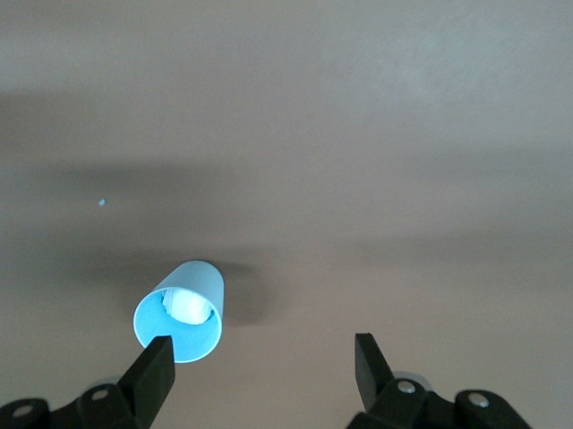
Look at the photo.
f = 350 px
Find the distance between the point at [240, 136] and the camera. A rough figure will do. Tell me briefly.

I'd say 33 centimetres.

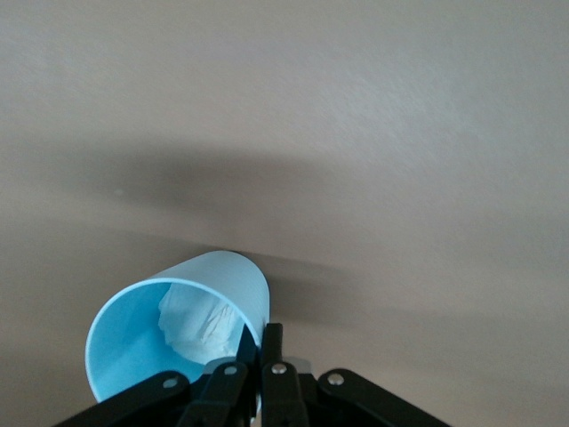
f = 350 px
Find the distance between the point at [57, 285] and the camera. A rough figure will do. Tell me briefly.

I'd say 22 centimetres.

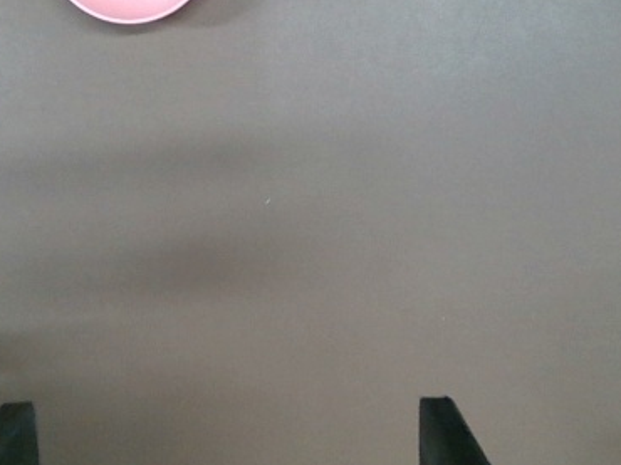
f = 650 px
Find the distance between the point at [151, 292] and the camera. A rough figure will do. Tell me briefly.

I'd say 56 centimetres.

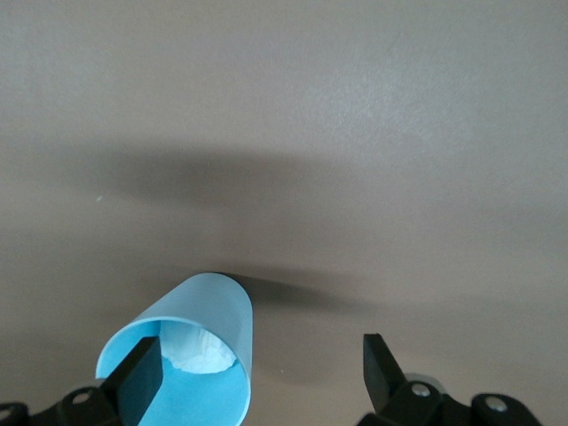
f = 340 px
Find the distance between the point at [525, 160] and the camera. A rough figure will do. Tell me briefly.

I'd say 21 centimetres.

